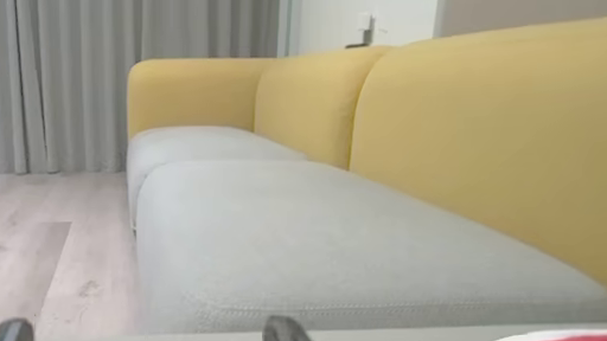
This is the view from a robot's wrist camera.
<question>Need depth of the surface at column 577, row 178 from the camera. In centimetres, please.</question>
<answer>About 96.6 centimetres</answer>
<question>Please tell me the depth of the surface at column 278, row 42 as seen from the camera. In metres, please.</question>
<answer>About 3.852 metres</answer>
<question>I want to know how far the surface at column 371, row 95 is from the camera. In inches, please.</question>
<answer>About 67.6 inches</answer>
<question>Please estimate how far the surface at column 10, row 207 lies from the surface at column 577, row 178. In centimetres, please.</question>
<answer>About 232.5 centimetres</answer>
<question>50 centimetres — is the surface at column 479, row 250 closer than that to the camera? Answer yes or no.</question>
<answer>No</answer>
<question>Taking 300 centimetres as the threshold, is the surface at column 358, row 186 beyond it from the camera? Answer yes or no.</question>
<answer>No</answer>
